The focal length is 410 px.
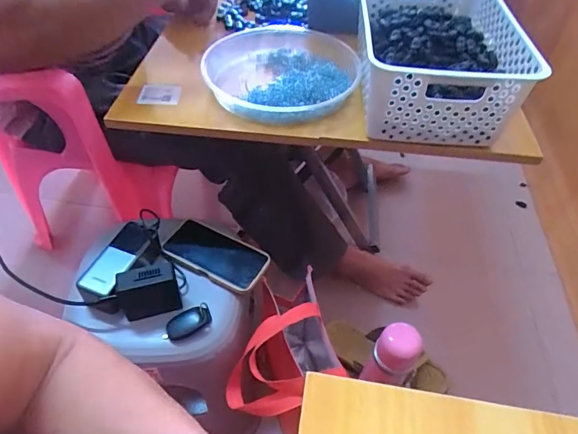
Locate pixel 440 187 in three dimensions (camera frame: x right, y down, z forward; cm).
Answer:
(43.1, -8.3, 117.7)

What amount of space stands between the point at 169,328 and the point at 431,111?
0.44 metres

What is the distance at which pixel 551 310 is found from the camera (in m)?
1.02

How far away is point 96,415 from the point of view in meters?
0.25

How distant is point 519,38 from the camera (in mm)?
518

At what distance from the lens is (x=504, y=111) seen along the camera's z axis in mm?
492

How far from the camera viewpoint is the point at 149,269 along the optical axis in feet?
1.85

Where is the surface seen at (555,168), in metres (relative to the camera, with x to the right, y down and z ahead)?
(0.704, -0.128, 1.095)

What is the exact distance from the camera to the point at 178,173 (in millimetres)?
781

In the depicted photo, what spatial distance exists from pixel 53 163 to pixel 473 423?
81.0 cm

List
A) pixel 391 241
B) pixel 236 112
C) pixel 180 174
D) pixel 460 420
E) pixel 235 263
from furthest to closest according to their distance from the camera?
pixel 391 241, pixel 180 174, pixel 235 263, pixel 236 112, pixel 460 420

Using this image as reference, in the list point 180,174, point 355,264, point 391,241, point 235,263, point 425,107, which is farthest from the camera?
point 391,241

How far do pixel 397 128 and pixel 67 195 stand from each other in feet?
3.06

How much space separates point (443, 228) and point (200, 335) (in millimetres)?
817

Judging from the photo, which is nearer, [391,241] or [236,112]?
[236,112]

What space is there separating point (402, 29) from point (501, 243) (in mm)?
740

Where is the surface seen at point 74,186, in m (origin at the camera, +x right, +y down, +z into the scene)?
(-0.555, -0.078, 1.074)

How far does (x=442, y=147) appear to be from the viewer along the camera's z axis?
0.55 metres

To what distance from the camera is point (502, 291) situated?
1.07m

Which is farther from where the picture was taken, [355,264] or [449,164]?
[449,164]

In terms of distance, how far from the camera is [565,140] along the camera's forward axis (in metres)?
1.08

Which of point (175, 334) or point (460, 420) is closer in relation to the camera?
point (460, 420)

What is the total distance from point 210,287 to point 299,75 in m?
0.33
